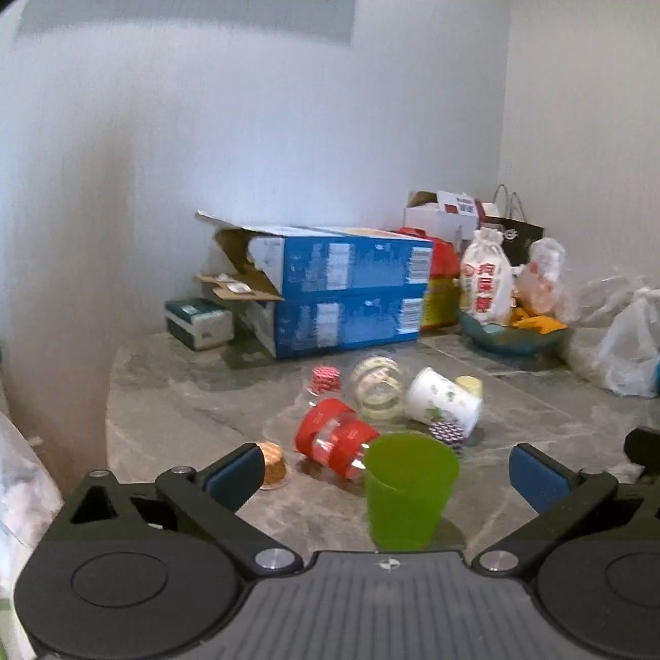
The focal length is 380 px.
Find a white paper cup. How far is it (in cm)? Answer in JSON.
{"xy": [432, 399], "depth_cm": 44.3}
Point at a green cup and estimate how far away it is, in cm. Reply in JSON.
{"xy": [412, 470], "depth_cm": 30.1}
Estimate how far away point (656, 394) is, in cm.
61.0
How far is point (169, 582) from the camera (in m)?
0.047
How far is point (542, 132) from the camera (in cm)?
96.0
